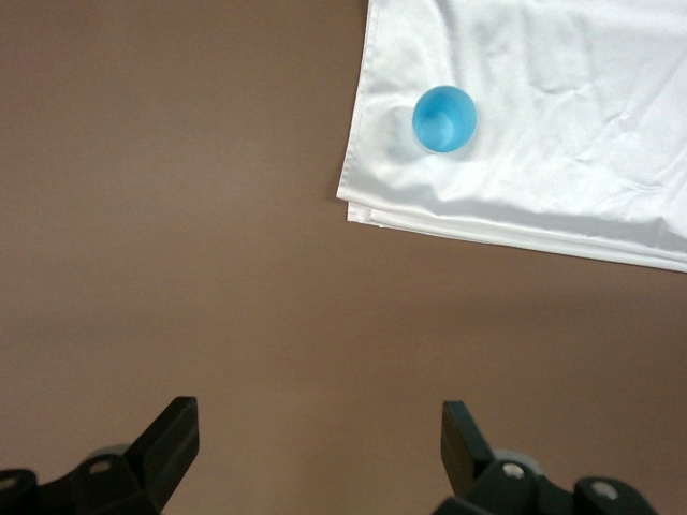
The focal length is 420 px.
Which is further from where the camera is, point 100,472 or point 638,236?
point 638,236

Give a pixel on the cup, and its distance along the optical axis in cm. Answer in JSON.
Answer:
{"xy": [446, 119], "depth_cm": 53.0}

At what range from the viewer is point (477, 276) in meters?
0.582

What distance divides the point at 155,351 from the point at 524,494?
2.053 ft

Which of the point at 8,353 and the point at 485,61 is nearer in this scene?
the point at 485,61

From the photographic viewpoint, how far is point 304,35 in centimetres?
55.2

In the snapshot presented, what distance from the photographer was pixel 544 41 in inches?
21.08

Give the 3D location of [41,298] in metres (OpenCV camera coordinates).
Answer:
(-0.460, 0.055, 0.620)

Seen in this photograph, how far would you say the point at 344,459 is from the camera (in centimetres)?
63.0

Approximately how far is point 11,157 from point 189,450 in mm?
657

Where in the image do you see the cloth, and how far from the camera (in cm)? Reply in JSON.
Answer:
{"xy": [536, 140], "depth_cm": 55.3}

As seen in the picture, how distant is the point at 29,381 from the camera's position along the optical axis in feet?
2.096

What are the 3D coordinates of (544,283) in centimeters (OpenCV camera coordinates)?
(27.6, 3.0, 57.9)

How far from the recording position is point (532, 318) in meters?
0.586

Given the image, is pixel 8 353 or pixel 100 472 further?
pixel 8 353

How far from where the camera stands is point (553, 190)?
558mm

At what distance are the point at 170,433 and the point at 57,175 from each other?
2.023 ft

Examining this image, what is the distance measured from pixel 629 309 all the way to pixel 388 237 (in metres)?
0.353

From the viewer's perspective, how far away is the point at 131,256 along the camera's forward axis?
605 millimetres
